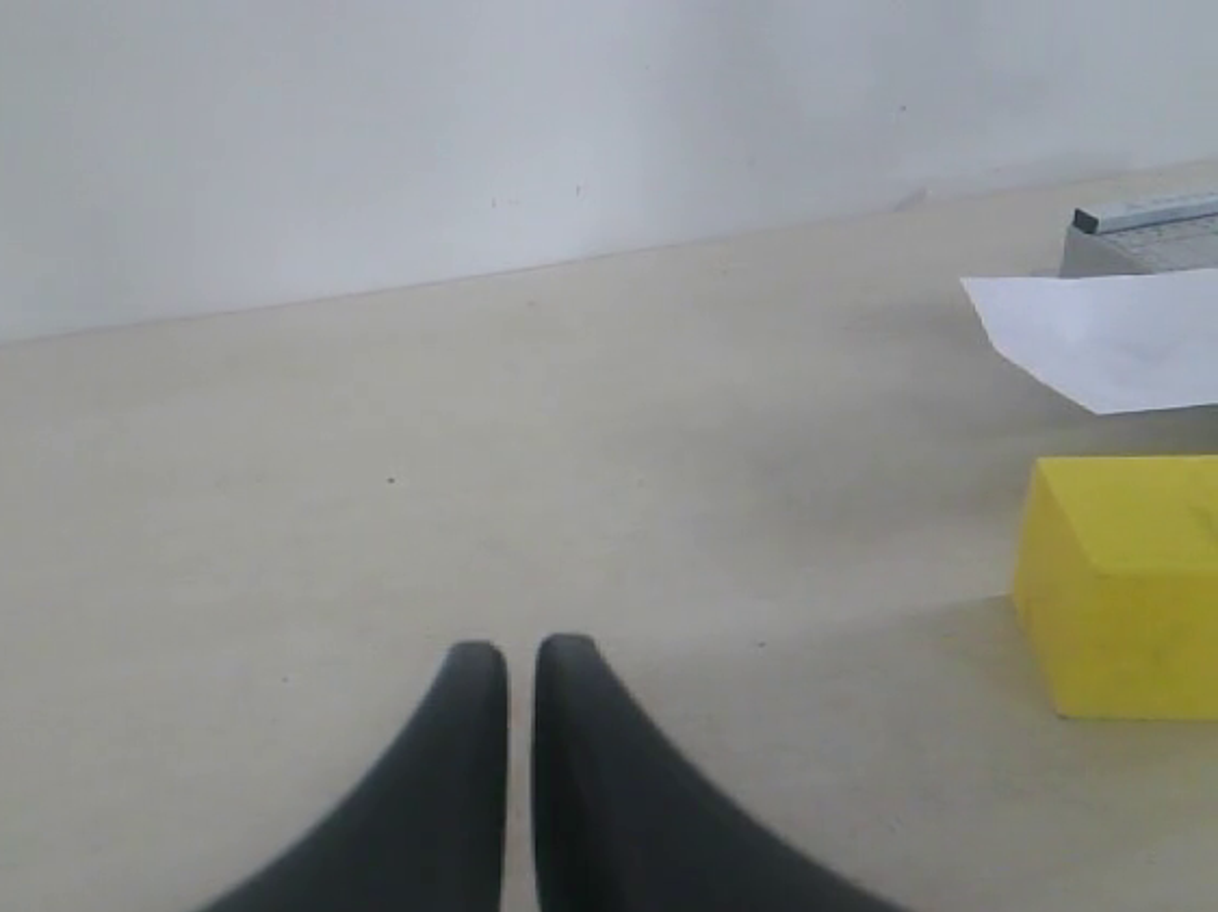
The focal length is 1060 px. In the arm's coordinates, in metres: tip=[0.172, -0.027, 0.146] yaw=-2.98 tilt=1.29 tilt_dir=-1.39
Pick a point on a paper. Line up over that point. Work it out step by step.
Paper: at (1110, 334)
Going straight down, the gripper lands: below the picture
Gap right in the picture: about 0.241 m
Gap up in the picture: about 0.329 m
Picture right, in the arm's axes = (cos(yaw), sin(yaw)) = (cos(-2.98), sin(-2.98)) = (-0.987, -0.161)
Picture up, in the arm's axes = (-sin(yaw), cos(yaw)) = (0.161, -0.987)
Move = gap right * picture right + gap up * picture up = 0.241 * (-0.987, -0.161) + 0.329 * (0.161, -0.987) = (-0.185, -0.364) m
Target = tip + move = (0.172, -0.027) + (-0.185, -0.364) = (-0.013, -0.391) m
Distance to move = sqrt((-0.185)^2 + (-0.364)^2) = 0.408 m
Lined up before moving (within 0.02 m)? 0.408 >= 0.02, so no
